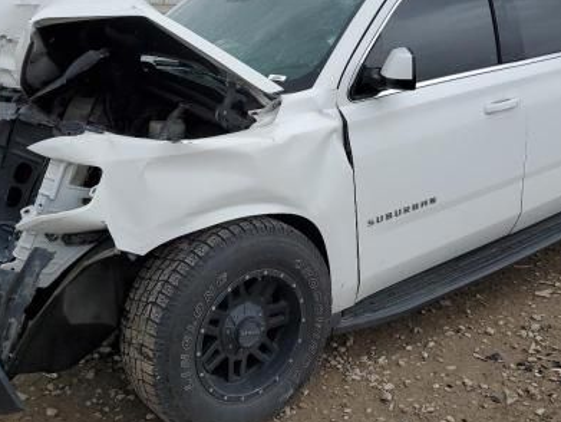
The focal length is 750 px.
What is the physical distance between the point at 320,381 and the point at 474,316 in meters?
1.06

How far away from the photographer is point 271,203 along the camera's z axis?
2.94m

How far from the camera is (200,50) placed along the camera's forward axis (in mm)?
2784

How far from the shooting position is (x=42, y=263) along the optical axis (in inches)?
105

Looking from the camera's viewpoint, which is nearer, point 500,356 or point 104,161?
point 104,161

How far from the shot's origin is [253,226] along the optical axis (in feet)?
9.53

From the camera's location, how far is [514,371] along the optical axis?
356cm

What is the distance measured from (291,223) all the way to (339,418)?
2.81 ft

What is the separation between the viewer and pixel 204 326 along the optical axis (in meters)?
2.85

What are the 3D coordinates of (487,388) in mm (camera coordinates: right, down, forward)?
(937, 802, 3426)

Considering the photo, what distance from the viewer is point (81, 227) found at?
262 centimetres

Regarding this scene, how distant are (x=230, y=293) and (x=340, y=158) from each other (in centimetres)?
70

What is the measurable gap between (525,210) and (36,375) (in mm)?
2593

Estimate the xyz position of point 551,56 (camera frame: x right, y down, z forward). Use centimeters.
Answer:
(145, -82, 395)

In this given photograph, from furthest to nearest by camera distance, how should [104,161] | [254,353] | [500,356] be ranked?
[500,356]
[254,353]
[104,161]

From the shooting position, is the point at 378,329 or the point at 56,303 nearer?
the point at 56,303

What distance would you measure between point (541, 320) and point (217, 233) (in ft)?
6.89

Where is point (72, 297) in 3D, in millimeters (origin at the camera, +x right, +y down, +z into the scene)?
(-749, 311, 2765)

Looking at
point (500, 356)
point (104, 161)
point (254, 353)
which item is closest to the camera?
point (104, 161)

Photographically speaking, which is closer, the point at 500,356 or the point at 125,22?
the point at 125,22

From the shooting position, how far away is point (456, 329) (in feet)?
12.9

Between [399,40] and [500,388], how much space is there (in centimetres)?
163

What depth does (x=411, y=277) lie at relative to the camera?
3.68m
